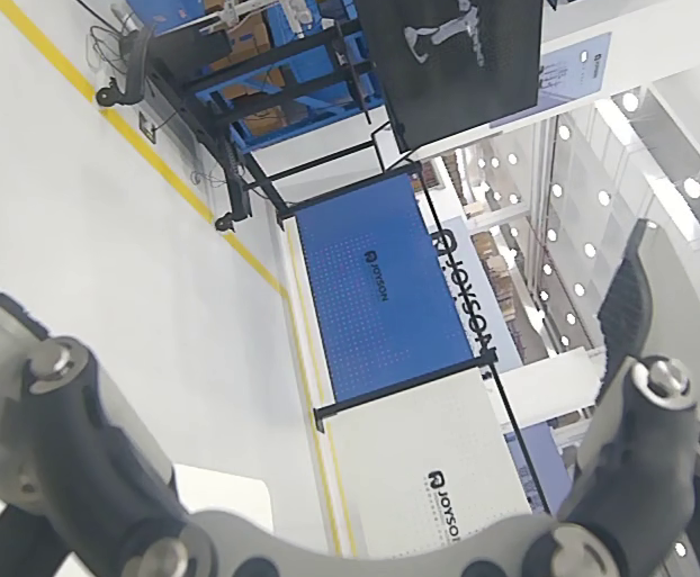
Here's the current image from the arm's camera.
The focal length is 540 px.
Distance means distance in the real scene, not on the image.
the point at <217, 99> to the point at <161, 111> straight line ... 44 cm
the point at <272, 255> to the point at <53, 34> straight line ... 199 cm
the point at <681, 227> to the point at <223, 337> straight line ... 432 cm
the point at <272, 255> depth (from camera) ... 357 cm
the point at <53, 34> distance from viewpoint ... 177 cm
farther from viewpoint the point at <223, 337> vs the point at <266, 136> ... The point at <266, 136>
